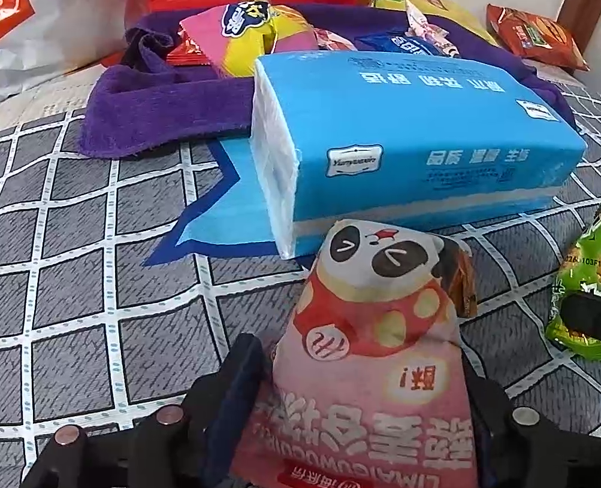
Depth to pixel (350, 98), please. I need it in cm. 13
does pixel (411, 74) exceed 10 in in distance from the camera nope
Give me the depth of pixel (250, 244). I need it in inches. 6
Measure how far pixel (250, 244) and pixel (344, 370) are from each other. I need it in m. 0.09
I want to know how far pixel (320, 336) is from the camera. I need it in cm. 9
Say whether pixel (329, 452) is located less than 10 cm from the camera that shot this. yep
